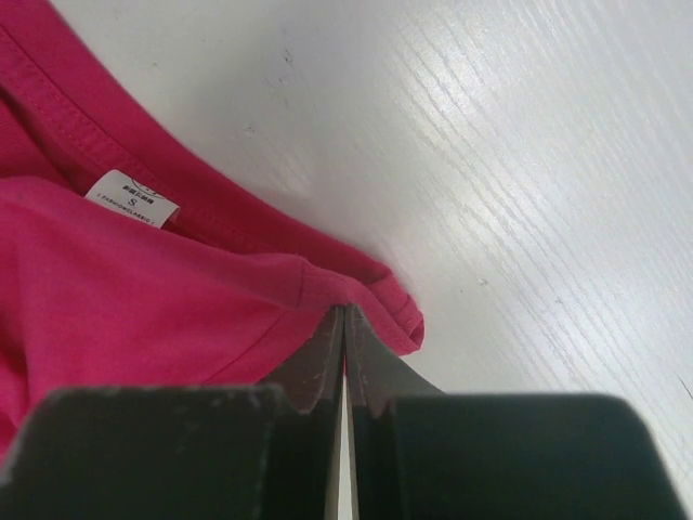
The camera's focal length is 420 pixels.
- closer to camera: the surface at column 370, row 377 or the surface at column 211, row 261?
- the surface at column 370, row 377
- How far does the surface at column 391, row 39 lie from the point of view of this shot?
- approx. 14.3 cm
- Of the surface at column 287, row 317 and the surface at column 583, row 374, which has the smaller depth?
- the surface at column 287, row 317
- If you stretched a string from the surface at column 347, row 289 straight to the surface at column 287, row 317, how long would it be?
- approx. 2.7 cm
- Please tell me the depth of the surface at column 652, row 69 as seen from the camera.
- approx. 14.3 cm
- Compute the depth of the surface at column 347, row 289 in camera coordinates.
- approx. 15.7 cm
